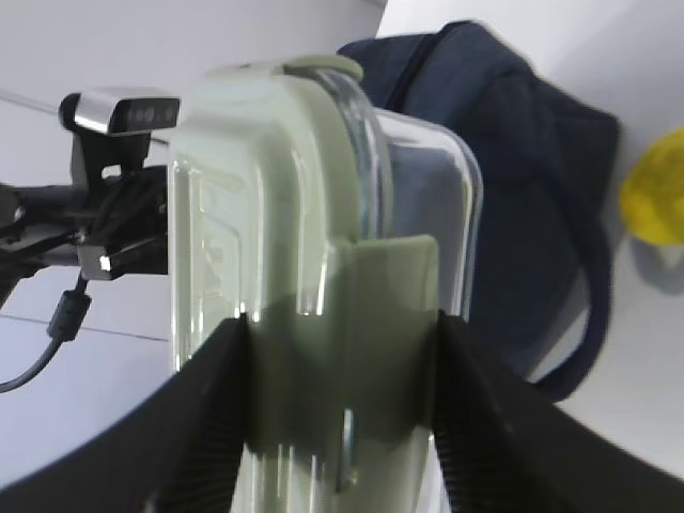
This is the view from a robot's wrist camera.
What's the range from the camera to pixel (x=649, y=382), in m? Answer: About 0.305 metres.
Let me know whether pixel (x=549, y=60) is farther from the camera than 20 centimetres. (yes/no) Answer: Yes.
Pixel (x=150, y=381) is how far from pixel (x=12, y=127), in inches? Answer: About 20.3 inches.
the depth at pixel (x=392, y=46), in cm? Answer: About 28.9 centimetres.
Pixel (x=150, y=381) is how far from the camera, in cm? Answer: About 102.6 centimetres.
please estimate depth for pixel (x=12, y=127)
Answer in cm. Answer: About 87.4 centimetres.
